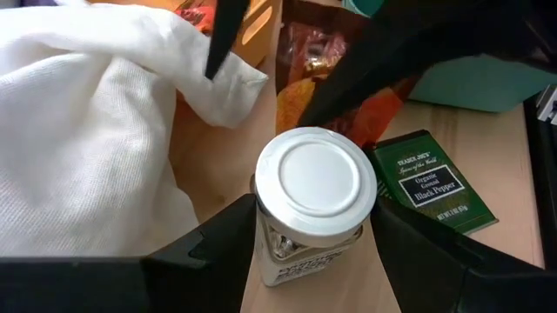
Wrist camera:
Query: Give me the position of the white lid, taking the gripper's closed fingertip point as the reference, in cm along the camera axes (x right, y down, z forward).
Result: (0.3, -1.1, -0.8)
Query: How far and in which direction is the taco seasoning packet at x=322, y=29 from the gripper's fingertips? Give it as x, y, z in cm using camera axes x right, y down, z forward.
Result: (1.1, -8.4, 3.1)
